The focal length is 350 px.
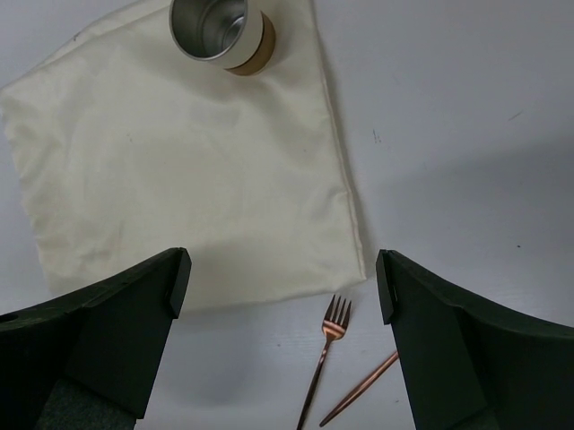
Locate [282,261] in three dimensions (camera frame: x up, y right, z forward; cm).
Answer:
(-5.4, -1.4, 38.9)

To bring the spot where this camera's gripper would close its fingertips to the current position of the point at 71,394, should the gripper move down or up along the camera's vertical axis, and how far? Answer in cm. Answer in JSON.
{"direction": "down", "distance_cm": 2.1}

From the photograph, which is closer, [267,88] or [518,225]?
[518,225]

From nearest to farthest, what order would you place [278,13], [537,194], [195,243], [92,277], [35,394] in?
1. [35,394]
2. [537,194]
3. [278,13]
4. [195,243]
5. [92,277]

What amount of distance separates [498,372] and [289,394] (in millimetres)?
400

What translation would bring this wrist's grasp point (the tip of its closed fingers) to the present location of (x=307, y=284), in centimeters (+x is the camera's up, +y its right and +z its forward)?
(-5.8, 1.9, 22.9)

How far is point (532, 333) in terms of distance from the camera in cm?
6.4

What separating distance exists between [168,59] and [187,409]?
443 millimetres

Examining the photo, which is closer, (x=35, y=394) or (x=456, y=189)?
(x=35, y=394)

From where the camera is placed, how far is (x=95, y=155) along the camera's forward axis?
0.457m

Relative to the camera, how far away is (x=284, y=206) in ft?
1.250

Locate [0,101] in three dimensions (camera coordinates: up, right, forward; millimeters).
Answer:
(158, -419, 495)

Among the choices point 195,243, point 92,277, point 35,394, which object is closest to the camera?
point 35,394

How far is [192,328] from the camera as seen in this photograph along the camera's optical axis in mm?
449

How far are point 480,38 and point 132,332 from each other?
1.150 feet

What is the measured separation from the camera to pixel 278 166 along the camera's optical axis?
37.6cm

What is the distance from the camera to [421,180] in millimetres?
339

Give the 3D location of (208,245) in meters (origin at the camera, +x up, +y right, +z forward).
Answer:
(-0.039, -0.103, 0.419)

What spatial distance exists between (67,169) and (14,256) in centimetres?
19.2

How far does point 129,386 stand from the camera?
103mm

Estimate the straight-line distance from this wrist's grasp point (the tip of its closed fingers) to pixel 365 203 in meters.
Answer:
0.225

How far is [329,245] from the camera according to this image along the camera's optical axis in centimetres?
36.3

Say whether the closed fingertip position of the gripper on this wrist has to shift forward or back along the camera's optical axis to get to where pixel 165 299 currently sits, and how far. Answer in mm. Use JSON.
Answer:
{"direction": "back", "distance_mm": 19}

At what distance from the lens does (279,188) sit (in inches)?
14.96

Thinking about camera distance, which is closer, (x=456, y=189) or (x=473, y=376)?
(x=473, y=376)

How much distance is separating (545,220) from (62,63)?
0.578 meters

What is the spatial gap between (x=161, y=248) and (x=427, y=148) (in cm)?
32.7
